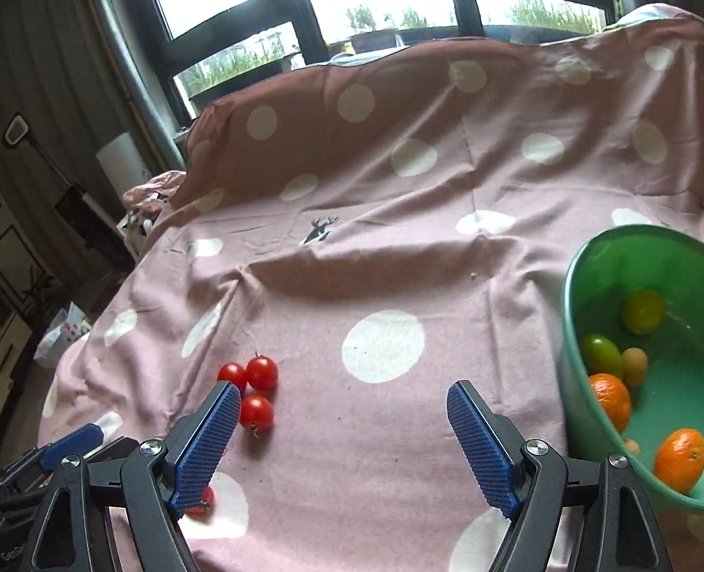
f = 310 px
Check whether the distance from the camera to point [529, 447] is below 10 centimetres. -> yes
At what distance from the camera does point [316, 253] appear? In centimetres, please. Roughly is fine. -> It's about 30 centimetres away.
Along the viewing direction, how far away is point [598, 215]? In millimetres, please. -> The depth is 278 millimetres.
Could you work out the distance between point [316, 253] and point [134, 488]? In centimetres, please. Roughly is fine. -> Around 27 centimetres.
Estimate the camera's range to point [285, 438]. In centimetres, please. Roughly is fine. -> The camera is 21 centimetres from point [285, 438].
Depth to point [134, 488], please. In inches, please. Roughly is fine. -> Close to 2 inches.
